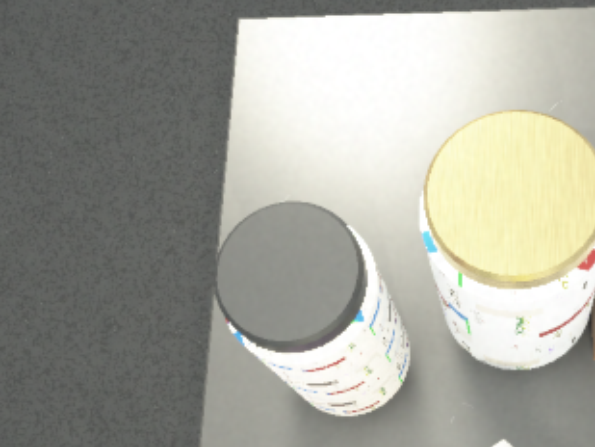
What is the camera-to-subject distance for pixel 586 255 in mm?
375

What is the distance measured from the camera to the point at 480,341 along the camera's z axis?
0.47 metres

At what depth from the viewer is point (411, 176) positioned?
0.56 meters

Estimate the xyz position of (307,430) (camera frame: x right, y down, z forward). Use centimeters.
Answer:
(0.5, 11.1, 52.0)

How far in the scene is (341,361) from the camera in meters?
0.41

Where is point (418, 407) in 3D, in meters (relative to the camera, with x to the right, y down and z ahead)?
(0.065, 0.097, 0.511)

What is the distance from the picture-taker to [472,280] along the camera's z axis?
0.39m

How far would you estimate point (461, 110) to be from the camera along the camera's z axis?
0.57m

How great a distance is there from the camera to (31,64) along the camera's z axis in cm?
173.4

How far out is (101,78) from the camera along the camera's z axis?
5.561 feet
